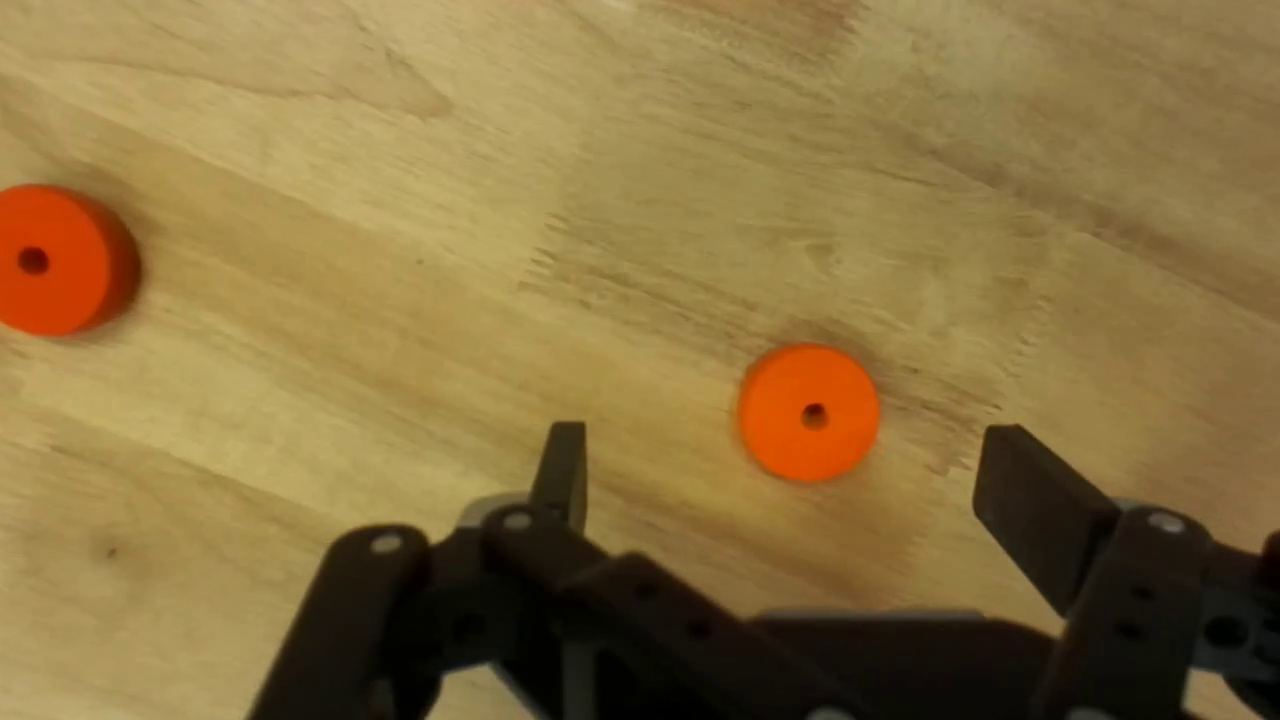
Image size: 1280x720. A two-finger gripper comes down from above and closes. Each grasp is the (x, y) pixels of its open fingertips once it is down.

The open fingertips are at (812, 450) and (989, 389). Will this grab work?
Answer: No

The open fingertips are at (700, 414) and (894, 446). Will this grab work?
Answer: Yes

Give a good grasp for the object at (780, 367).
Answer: [[735, 487], [875, 325]]

